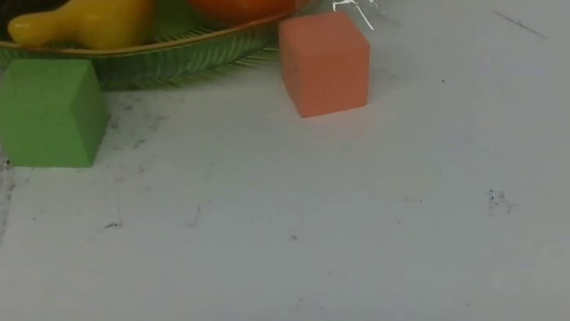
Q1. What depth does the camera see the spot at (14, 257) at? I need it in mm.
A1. Approximately 296 millimetres.

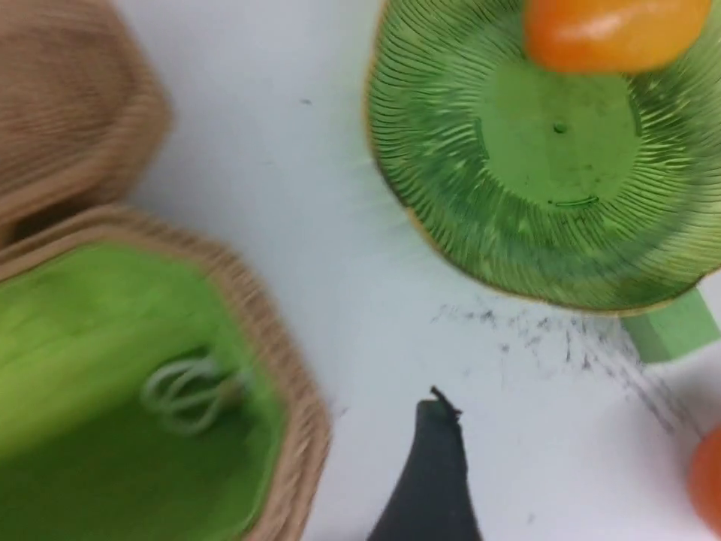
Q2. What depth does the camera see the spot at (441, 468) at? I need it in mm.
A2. Approximately 89 millimetres.

